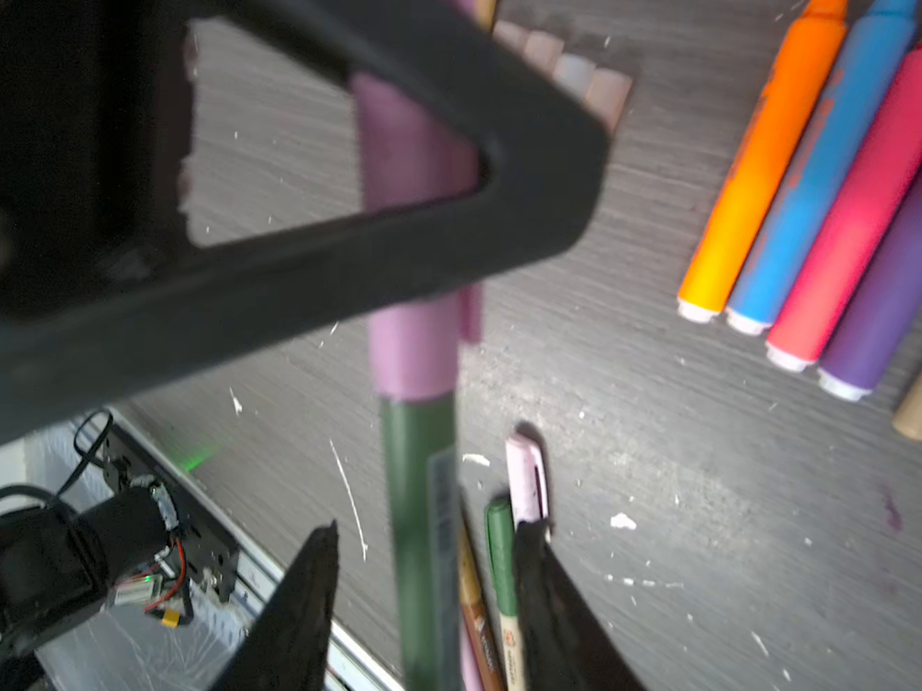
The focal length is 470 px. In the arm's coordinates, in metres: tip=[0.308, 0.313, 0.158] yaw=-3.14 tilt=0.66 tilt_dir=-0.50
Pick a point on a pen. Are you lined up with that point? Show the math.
Pen: at (889, 289)
Where the gripper would land if lowered vertically: (601, 356)
Error right in the picture ~ 0.088 m
Error up in the picture ~ 0.039 m
Picture right, in the arm's axes = (cos(yaw), sin(yaw)) = (cos(-3.14), sin(-3.14)) = (-1.000, -0.002)
Picture up, in the arm's axes = (-sin(yaw), cos(yaw)) = (0.002, -1.000)
Move = error right * picture right + error up * picture up = 0.088 * (-1.000, -0.002) + 0.039 * (0.002, -1.000) = (-0.088, -0.039) m
Target = tip + move = (0.308, 0.313) + (-0.088, -0.039) = (0.220, 0.274) m
Distance to move = sqrt((-0.088)**2 + (-0.039)**2) = 0.096 m
Lined up (within 0.02 m)? 0.096 >= 0.02, so no
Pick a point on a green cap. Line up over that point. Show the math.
Green cap: at (500, 509)
Where the gripper would land if lowered vertically: (601, 356)
Error right in the picture ~ -0.042 m
Error up in the picture ~ -0.082 m
Picture right, in the arm's axes = (cos(yaw), sin(yaw)) = (cos(-3.14), sin(-3.14)) = (-1.000, -0.002)
Picture up, in the arm's axes = (-sin(yaw), cos(yaw)) = (0.002, -1.000)
Move = error right * picture right + error up * picture up = -0.042 * (-1.000, -0.002) + (-0.082) * (0.002, -1.000) = (0.042, 0.082) m
Target = tip + move = (0.308, 0.313) + (0.042, 0.082) = (0.350, 0.395) m
Distance to move = sqrt(0.042**2 + 0.082**2) = 0.092 m
Lined up before moving (within 0.02 m)? 0.092 >= 0.02, so no
